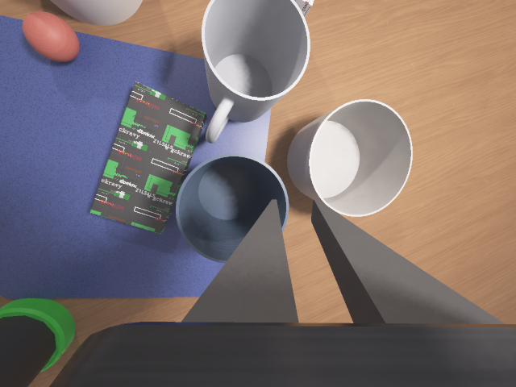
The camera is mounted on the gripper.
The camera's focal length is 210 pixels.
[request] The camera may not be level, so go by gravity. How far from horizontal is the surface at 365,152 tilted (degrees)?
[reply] 85°
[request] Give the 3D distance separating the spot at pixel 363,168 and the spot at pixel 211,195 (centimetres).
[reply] 21.6 centimeters
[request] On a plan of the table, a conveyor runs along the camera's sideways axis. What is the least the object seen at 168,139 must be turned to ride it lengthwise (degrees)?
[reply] 68°
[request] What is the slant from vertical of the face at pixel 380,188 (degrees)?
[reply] 3°
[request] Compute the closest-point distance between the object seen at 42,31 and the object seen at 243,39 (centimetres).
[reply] 12.8 centimeters
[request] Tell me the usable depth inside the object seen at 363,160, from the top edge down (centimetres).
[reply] 8.0 centimeters
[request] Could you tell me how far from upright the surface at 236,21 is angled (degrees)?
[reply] 1°
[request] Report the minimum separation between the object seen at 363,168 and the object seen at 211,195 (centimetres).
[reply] 3.8 centimeters
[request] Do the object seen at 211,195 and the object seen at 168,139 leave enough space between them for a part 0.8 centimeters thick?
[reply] yes
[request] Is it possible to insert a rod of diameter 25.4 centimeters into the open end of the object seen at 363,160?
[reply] no
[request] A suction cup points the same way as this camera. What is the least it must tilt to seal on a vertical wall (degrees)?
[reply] 76°
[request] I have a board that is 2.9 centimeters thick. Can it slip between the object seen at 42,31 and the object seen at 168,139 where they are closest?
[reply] yes
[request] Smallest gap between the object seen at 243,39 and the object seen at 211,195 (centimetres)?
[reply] 1.6 centimeters
